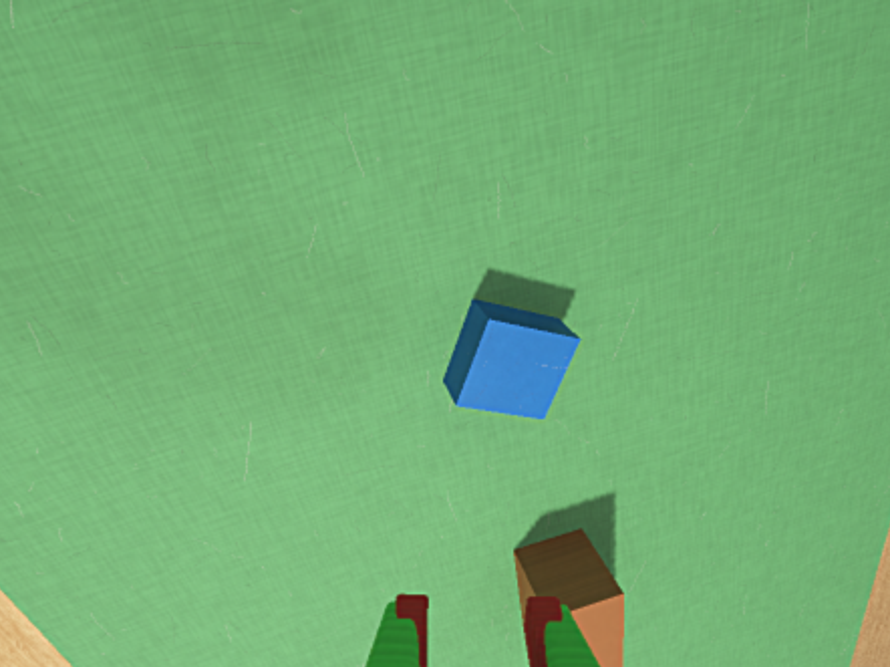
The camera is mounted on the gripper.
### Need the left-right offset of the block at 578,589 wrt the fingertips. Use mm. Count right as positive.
78

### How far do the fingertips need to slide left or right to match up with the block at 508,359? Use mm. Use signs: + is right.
26

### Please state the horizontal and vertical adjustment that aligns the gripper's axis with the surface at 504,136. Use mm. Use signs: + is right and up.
21, 74

